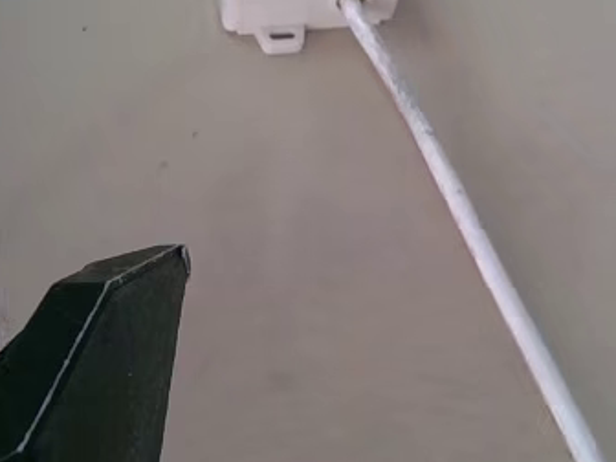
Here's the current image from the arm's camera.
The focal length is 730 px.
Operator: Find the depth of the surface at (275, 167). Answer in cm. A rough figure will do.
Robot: 22 centimetres
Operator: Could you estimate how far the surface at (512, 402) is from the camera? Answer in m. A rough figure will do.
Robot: 0.18 metres
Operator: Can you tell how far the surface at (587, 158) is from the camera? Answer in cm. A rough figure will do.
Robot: 23 centimetres
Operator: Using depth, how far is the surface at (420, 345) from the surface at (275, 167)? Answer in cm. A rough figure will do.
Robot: 7 centimetres
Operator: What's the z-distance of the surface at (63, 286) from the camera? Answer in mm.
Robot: 77 millimetres
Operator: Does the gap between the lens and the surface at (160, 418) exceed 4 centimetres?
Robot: yes
